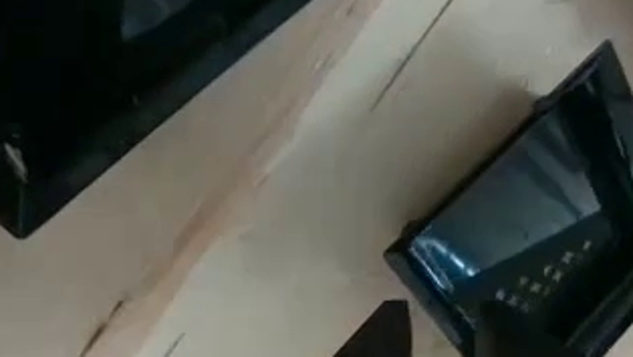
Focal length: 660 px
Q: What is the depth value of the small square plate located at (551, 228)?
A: 0.144 m.
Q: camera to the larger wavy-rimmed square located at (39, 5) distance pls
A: 0.098 m.
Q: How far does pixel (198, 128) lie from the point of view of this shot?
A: 0.115 m.
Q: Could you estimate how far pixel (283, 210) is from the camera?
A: 0.124 m.
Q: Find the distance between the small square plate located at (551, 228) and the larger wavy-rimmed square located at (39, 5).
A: 0.108 m.
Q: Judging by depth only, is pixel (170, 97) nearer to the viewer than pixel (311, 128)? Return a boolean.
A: True
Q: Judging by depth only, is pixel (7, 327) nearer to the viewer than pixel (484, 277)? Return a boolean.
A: True
